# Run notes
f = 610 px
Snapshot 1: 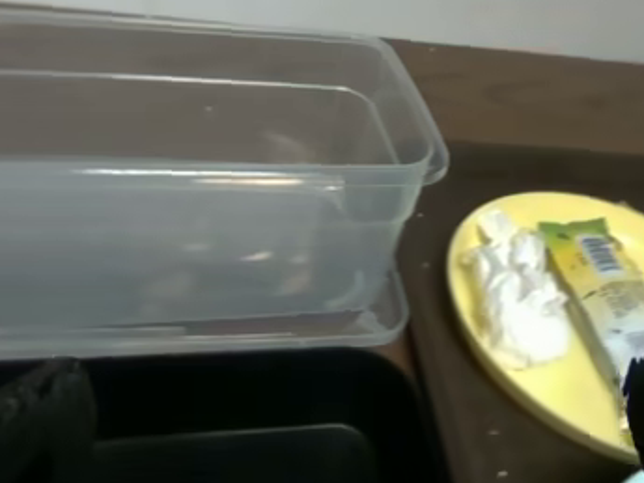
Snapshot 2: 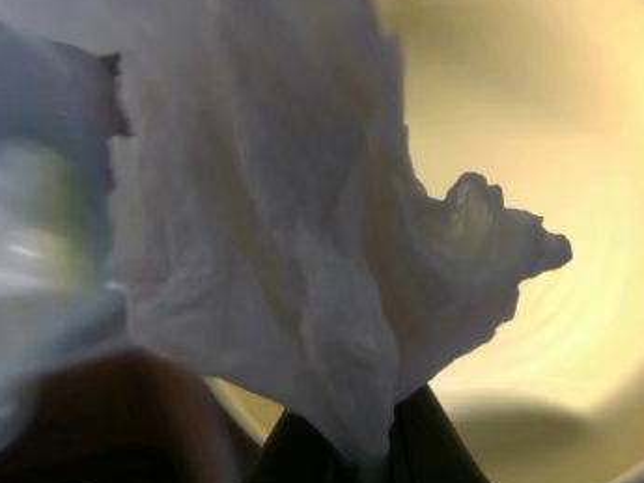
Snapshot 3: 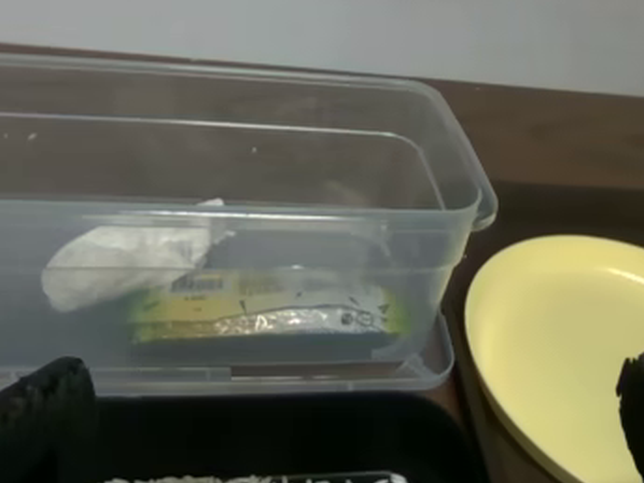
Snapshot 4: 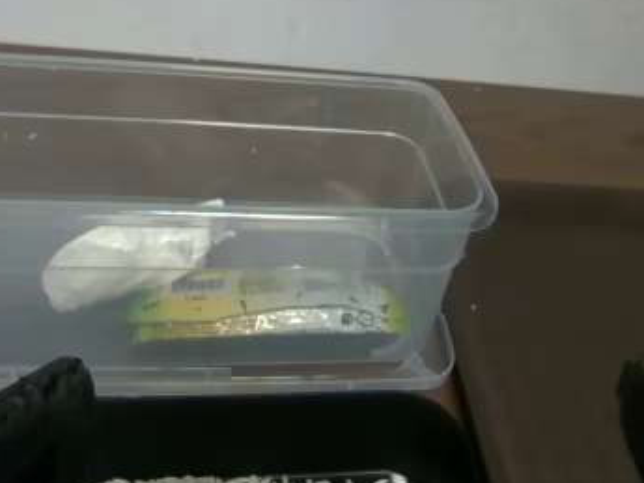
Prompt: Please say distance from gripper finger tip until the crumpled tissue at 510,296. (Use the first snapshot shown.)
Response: About 225 mm.

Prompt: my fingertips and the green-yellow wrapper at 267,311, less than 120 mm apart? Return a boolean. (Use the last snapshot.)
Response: False

